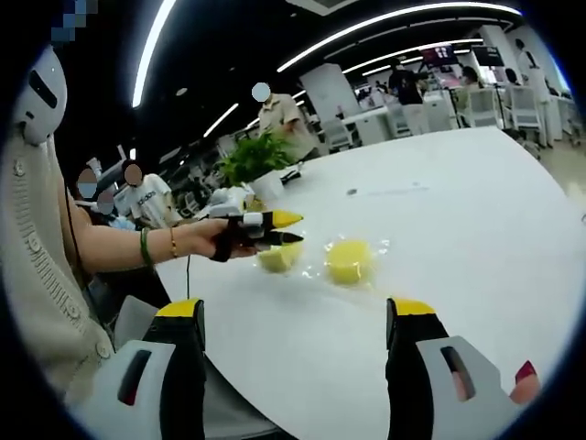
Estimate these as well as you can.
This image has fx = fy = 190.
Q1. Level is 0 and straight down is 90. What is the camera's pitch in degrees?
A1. 24 deg

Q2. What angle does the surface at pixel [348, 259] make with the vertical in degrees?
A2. 87 deg

